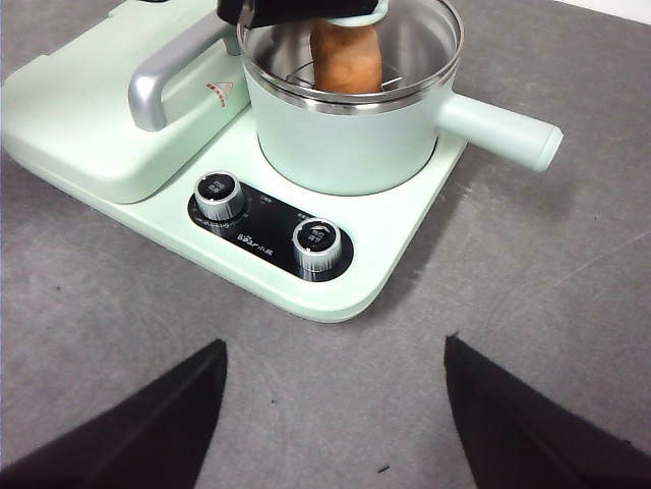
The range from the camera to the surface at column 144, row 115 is 13.2 inches.
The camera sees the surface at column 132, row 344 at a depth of 13.6 inches.
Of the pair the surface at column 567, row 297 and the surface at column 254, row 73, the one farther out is the surface at column 567, row 297.
